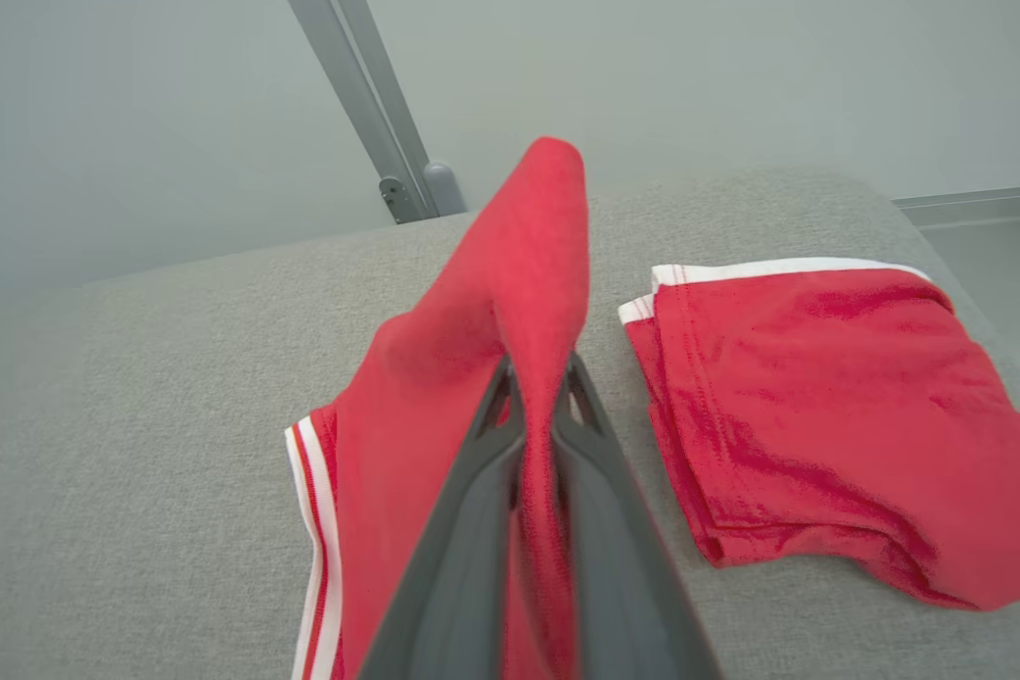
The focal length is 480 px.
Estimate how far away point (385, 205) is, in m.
0.71
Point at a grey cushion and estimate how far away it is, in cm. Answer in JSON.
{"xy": [101, 539], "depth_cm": 26.1}
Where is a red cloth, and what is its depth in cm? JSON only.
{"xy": [845, 438], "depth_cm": 19.6}
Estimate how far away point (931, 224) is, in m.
0.73
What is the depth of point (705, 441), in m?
0.20
